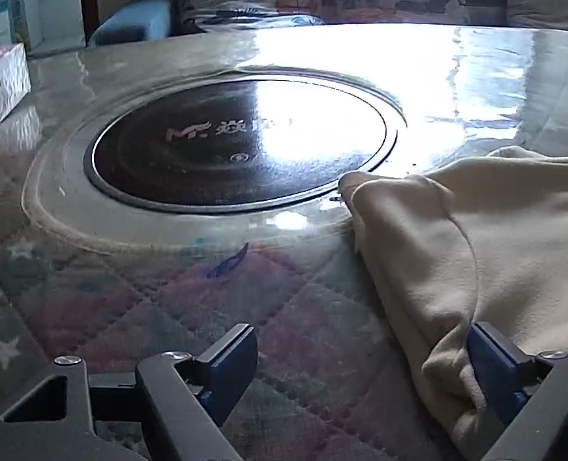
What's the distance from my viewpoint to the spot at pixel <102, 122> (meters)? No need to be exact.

0.39m

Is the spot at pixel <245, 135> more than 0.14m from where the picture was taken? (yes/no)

yes

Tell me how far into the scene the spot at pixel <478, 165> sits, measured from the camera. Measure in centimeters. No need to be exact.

24cm

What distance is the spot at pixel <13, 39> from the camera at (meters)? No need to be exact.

3.11m

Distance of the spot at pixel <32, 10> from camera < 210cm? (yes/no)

no

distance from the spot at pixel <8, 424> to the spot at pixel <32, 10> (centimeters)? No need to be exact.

456cm

